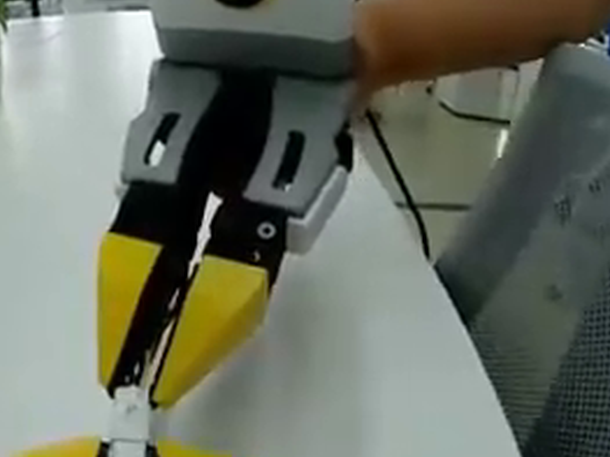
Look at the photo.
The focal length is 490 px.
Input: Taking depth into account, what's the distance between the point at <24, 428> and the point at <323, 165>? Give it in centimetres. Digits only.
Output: 16.0
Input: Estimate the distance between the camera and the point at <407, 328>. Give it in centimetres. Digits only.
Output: 27.0
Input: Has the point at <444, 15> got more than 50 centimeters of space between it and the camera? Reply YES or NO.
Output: NO
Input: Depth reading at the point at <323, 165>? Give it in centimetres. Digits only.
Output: 16.7
